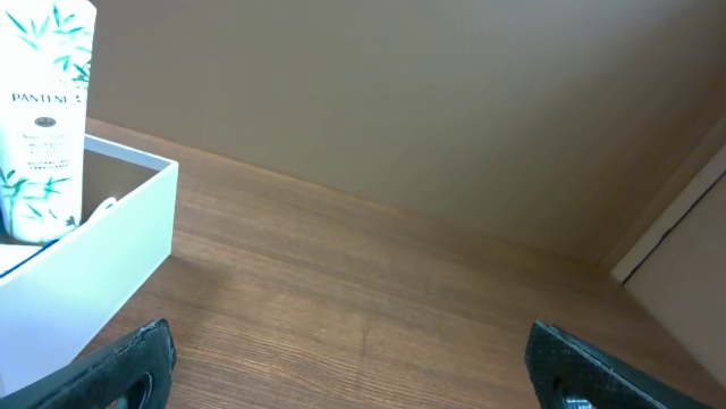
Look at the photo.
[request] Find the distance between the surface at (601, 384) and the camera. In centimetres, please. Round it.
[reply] 7 centimetres
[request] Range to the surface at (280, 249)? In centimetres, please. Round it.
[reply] 43 centimetres
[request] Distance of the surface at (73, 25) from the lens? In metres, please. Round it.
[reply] 0.26 metres
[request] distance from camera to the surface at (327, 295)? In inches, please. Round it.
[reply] 15 inches
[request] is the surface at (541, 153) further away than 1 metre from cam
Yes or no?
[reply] No
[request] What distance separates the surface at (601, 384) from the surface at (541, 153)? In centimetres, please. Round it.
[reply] 59 centimetres
